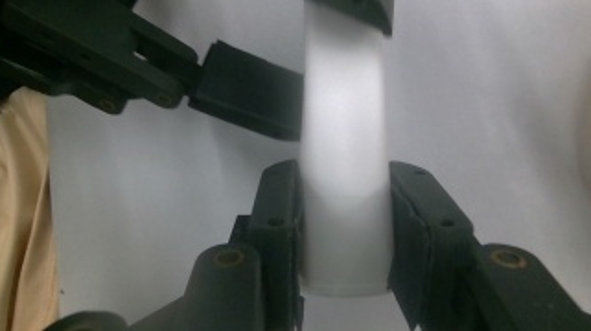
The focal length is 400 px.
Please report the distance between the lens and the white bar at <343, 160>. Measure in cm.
8.0 centimeters
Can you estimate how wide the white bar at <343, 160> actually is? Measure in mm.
17 millimeters
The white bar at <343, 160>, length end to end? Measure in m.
0.057 meters
